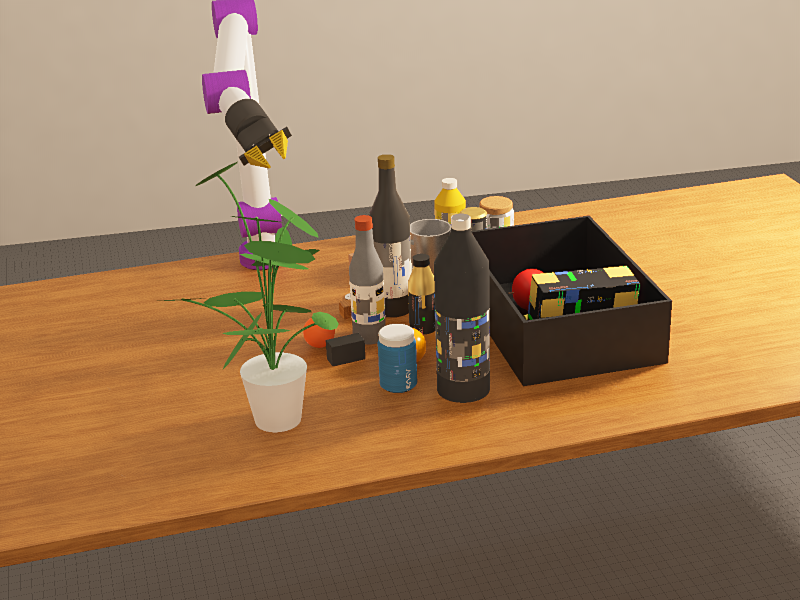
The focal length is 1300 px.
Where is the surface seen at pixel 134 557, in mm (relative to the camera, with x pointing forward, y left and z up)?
(3020, 617, -598)

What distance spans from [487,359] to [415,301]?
0.733 ft

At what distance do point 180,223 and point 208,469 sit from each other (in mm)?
2858

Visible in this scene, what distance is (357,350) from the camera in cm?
225.4

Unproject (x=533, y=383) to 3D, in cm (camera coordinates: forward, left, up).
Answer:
(216.9, -22.3, -13.9)

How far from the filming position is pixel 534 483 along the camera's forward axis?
3.23m

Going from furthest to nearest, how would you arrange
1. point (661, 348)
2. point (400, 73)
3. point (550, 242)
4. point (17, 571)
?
point (400, 73) > point (17, 571) > point (550, 242) > point (661, 348)

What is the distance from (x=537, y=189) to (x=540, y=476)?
1905 millimetres

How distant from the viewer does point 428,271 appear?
2.27 metres

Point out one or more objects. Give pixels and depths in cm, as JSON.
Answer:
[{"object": "bottle", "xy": [366, 284], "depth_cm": 226.2}]

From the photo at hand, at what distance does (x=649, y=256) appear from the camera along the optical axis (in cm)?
260.0

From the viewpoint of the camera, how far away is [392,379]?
2.14m

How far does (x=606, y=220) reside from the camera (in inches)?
108.97

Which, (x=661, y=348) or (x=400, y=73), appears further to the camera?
(x=400, y=73)

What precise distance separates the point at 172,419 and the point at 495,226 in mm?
809

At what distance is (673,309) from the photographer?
7.852ft

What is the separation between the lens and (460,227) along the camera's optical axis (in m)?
2.02

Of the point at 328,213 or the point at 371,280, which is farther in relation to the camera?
the point at 328,213
